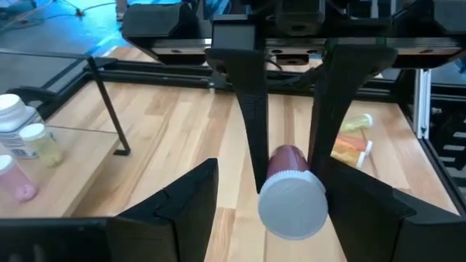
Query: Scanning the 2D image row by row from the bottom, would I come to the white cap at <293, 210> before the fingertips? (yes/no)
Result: Yes
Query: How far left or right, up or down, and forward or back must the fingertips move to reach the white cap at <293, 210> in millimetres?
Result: right 8 / down 7 / back 19
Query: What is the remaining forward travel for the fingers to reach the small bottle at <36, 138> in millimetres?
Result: 194
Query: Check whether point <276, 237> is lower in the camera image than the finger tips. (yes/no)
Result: Yes
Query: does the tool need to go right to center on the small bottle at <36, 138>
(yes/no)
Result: No
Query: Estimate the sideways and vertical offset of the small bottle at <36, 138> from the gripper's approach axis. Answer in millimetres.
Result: left 276 / down 69
